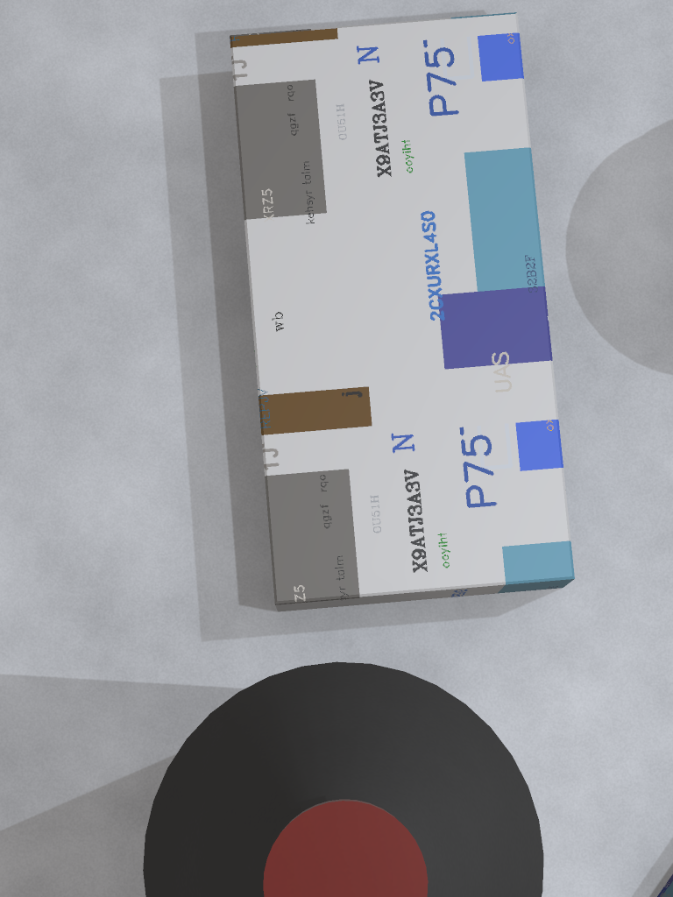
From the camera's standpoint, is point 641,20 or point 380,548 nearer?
point 380,548

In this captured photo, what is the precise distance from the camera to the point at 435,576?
661 mm

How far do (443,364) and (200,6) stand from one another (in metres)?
0.162

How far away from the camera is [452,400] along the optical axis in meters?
0.669

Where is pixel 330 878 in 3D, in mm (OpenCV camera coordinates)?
(-1, 78, 377)

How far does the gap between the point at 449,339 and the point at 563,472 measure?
5.6 centimetres

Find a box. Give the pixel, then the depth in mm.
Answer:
[400, 313], 673 mm

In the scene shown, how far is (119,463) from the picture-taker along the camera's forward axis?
0.703 metres

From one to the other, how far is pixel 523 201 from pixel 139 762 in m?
0.225

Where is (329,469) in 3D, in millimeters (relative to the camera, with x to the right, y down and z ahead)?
(-2, 7, 666)

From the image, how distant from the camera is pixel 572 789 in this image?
2.253 feet

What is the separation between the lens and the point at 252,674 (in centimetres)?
69.2

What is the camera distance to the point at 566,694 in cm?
69.2

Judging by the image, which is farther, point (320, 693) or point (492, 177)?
point (492, 177)

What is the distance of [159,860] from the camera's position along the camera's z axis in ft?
1.468

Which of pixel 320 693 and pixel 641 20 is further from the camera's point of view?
pixel 641 20

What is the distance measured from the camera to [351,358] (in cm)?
67.1

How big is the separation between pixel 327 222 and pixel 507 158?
0.063 metres
